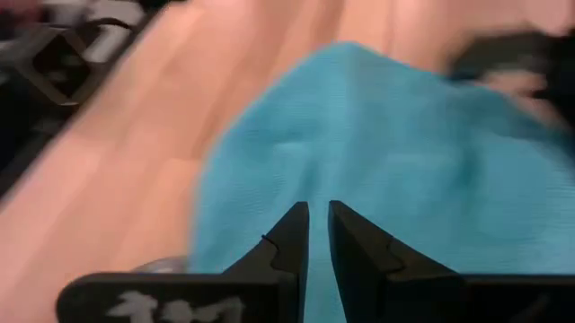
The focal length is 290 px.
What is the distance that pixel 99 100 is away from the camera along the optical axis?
234 mm

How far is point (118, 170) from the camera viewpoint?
7.72 inches

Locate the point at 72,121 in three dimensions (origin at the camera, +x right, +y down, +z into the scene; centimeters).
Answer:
(-16.8, -3.2, 22.4)

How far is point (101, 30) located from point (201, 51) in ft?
0.287

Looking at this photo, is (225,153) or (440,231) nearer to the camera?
(440,231)

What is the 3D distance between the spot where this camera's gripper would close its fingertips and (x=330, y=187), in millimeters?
55

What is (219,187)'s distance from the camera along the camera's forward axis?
17.2 centimetres

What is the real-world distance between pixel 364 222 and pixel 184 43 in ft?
0.824

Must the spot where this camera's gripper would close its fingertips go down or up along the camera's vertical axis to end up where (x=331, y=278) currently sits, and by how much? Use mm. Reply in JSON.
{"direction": "down", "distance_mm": 37}

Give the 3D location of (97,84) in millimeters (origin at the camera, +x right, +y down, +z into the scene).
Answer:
(-159, -65, 240)

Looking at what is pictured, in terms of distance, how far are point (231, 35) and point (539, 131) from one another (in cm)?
24.4

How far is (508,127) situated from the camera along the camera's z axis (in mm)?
168

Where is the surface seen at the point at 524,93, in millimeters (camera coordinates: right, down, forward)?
(153, -45, 188)

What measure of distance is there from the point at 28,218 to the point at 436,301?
23.2 centimetres

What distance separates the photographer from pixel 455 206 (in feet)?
0.489

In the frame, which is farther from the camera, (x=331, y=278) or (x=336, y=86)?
(x=336, y=86)

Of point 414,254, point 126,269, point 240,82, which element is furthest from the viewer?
point 240,82

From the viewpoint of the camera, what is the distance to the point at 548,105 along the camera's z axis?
17.1 centimetres

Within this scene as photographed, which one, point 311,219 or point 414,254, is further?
point 311,219

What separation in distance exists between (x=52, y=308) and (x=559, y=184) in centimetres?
27.1

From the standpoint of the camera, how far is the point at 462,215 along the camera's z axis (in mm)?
147

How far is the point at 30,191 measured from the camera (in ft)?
0.629

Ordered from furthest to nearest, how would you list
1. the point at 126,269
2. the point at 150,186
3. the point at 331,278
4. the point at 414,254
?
the point at 150,186
the point at 126,269
the point at 331,278
the point at 414,254

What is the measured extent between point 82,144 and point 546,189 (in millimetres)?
291

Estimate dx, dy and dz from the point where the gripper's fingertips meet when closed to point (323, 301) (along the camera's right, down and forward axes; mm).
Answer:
(6, 49, 32)

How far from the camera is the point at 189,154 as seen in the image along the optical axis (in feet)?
0.653

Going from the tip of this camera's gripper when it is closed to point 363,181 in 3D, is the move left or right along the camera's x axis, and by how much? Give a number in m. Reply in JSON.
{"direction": "right", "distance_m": 0.030}
